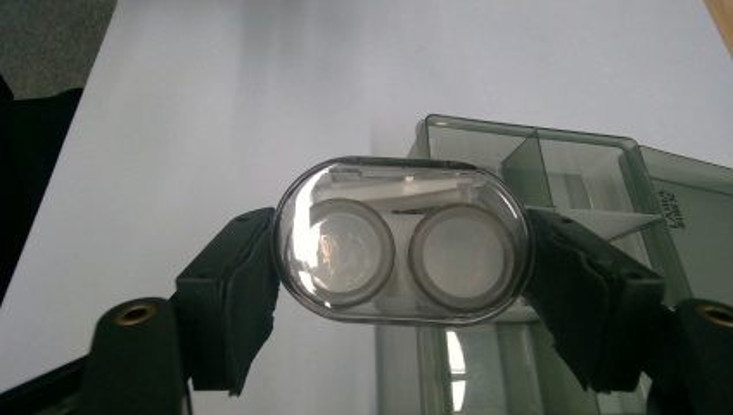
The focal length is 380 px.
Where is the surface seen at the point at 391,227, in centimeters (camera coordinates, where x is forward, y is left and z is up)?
(8.5, -0.6, -0.5)

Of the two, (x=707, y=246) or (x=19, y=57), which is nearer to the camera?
(x=707, y=246)

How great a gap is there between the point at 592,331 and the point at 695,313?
0.02m

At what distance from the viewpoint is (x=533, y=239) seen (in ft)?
0.28

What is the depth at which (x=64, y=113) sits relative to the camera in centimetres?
29.9

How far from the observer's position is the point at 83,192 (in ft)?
0.61

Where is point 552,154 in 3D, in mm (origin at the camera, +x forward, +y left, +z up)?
(222, -111, 31)

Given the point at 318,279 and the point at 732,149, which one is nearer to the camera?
the point at 318,279

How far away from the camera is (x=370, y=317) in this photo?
0.264ft

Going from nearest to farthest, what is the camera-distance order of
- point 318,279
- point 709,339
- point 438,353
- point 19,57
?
point 709,339
point 318,279
point 438,353
point 19,57

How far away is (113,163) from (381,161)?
0.568 ft

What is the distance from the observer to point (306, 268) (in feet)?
0.26

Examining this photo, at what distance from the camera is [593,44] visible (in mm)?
311

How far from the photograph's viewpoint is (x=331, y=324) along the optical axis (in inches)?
7.26

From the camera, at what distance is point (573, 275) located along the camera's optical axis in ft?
0.24

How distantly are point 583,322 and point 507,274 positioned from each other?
0.056ft
